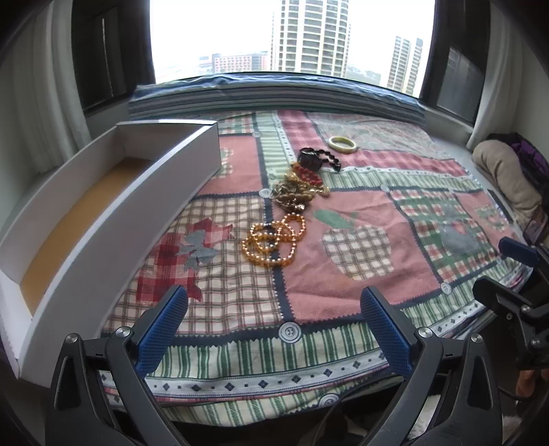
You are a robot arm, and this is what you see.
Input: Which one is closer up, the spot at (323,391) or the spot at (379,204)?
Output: the spot at (323,391)
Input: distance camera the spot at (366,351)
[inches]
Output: 7 inches
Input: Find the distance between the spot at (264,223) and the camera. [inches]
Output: 12 inches
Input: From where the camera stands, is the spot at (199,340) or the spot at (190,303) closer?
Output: the spot at (199,340)
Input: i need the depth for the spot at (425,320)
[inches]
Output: 8 inches
